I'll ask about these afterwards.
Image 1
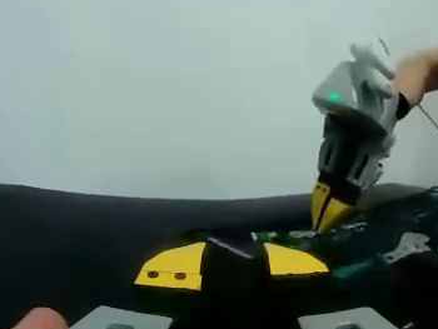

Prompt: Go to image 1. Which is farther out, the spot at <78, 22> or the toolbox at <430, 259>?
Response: It's the spot at <78, 22>.

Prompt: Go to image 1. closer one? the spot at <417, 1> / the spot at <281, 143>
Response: Looks like the spot at <281, 143>.

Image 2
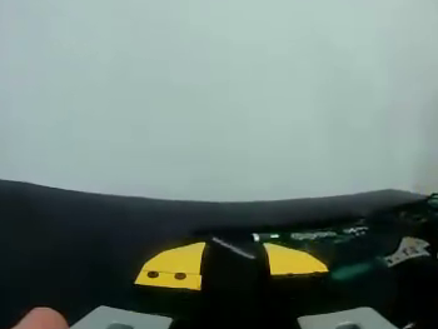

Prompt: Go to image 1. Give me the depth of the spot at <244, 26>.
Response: Depth: 20.3 in.

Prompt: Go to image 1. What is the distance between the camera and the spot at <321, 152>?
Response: The spot at <321, 152> sits about 11.6 in away.

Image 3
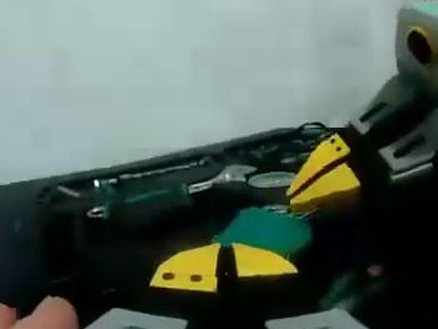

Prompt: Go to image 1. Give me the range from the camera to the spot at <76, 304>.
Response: It's 5.6 in away.

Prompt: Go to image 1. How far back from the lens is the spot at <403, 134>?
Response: 29.0 in, roughly.

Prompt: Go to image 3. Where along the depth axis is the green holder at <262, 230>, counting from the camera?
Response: Depth: 6.1 in.

